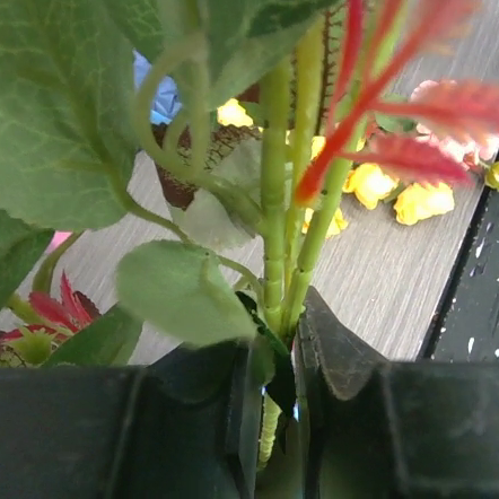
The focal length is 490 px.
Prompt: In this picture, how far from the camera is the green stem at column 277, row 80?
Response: roughly 74 millimetres

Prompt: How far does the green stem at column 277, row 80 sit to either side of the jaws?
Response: right 2 millimetres

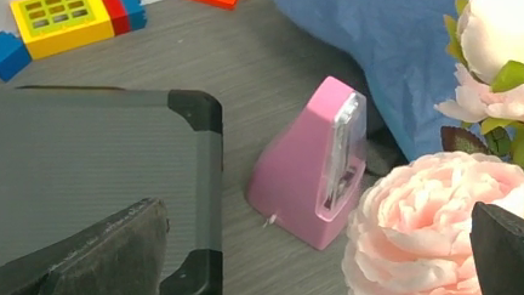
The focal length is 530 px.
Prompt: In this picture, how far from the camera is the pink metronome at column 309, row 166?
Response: roughly 464 millimetres

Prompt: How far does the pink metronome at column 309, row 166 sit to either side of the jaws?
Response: left 11 millimetres

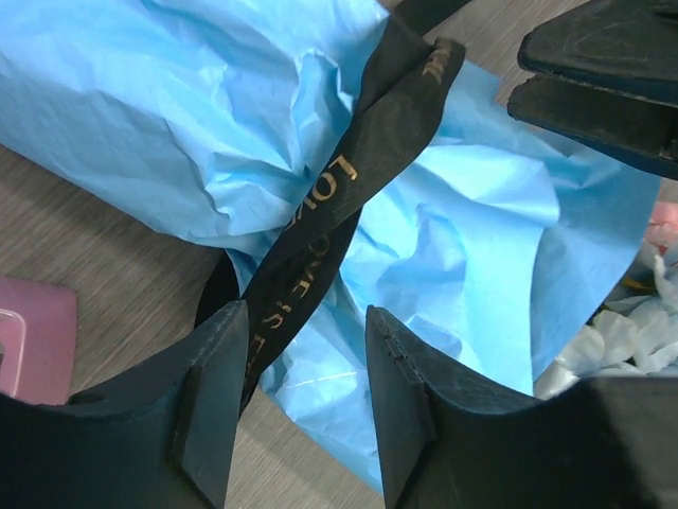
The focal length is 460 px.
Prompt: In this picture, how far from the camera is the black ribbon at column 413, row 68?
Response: roughly 162 millimetres

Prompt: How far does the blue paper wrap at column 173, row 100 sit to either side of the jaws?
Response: left 43 millimetres

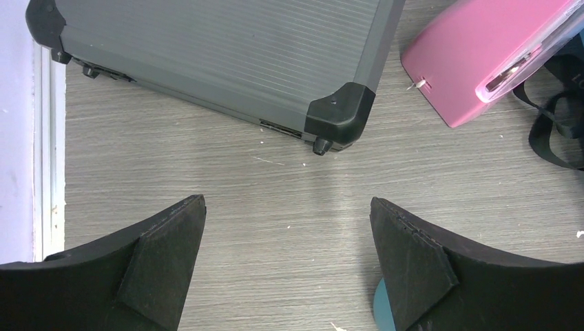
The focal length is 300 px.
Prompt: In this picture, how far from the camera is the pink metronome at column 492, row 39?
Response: roughly 232 millimetres

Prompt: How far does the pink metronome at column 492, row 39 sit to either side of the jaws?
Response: right 161 millimetres

